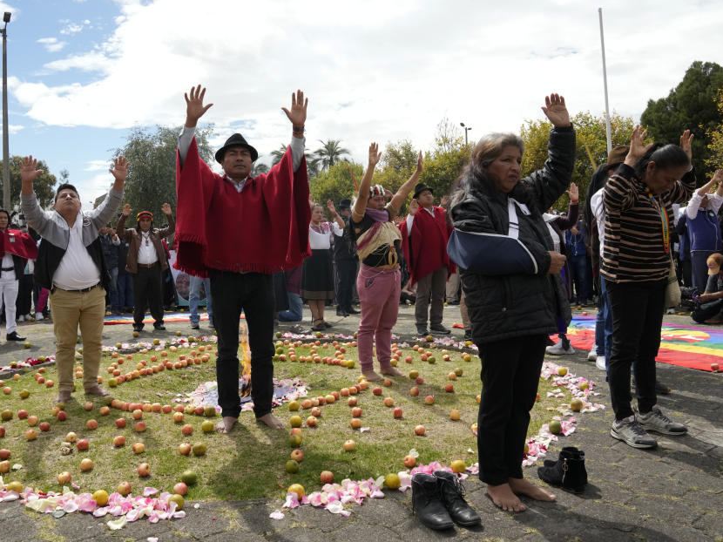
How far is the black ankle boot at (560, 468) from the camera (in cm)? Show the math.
Endpoints: (537, 470), (586, 470)
Real span ~ 31.6 cm
Apparent span = 586 - 537 = 49 px
Focal length ~ 540 px
Depth = focal length * real span / apparent span = 540 * 31.6 / 49 = 348.2 cm
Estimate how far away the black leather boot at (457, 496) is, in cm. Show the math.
Endpoints: (440, 470), (471, 527)
Real span ~ 38.6 cm
Apparent span = sqrt((471 - 440)**2 + (527 - 470)**2) = 65 px
Depth = focal length * real span / apparent span = 540 * 38.6 / 65 = 320.7 cm
